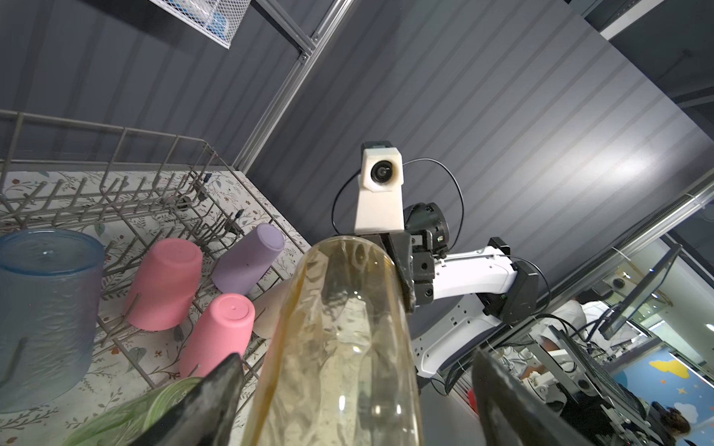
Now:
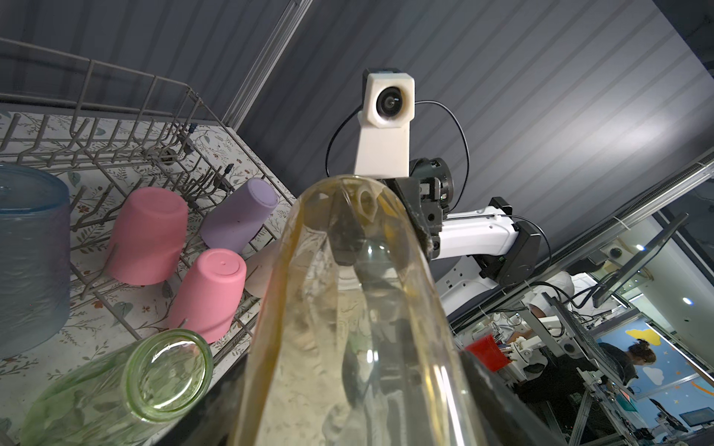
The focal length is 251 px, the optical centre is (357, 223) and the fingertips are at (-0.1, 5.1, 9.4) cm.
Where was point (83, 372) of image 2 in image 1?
[104, 422]
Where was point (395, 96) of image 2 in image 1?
[386, 166]
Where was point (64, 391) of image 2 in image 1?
[85, 441]
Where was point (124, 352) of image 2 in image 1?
[144, 401]
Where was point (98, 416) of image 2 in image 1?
out of view
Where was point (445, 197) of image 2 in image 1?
[442, 238]
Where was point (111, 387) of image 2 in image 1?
[131, 436]
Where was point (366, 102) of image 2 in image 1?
[363, 171]
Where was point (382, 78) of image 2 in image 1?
[374, 155]
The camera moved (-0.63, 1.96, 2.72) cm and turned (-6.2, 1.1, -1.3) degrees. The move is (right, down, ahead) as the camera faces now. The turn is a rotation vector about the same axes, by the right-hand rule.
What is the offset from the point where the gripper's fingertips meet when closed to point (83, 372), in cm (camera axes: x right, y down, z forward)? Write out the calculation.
In image 1: (104, 422)
Lens distortion: small
With the camera's turn undone = (104, 422) rotated by (6.2, -1.1, 1.3) degrees = (109, 379)
Disparity in x = 109 - 83 = 26 px
Pixels from centre = 109 - 357 = -248 px
Depth = (focal length * move right - pixels from centre * move ahead) / disparity = (251 * (-0.63) - (-248) * 2.72) / 26 = (-158.13 - (-674.56)) / 26 = 516.43 / 26 = 19.9 cm
Right of the camera ≈ -21.8 cm
Down from the camera ≈ 11.1 cm
From the fingertips = (right, down, depth) - fingertips = (-21.8, 11.1, 19.9) - (-0.1, 5.1, 9.4) = (-21.7, 6.0, 10.5) cm
Would the fingertips close on that exact spot? no
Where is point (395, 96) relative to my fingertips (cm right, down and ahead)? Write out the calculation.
In image 1: (386, 166)
Lens distortion: small
With the camera's turn undone = (386, 166) rotated by (6.2, -1.1, 1.3) degrees = (384, 137)
Disparity in y = 137 - 96 = 41 px
Pixels from centre = 137 - 223 = -86 px
Depth = (focal length * move down - pixels from centre * move ahead) / disparity = (251 * 1.96 - (-86) * 2.72) / 41 = (491.96 - (-233.92)) / 41 = 725.88 / 41 = 17.7 cm
Right of the camera ≈ 2.7 cm
Down from the camera ≈ -8.4 cm
From the fingertips = (right, down, depth) - fingertips = (2.7, -8.4, 17.7) - (-0.1, 5.1, 9.4) = (2.8, -13.5, 8.3) cm
Would the fingertips close on that exact spot? no
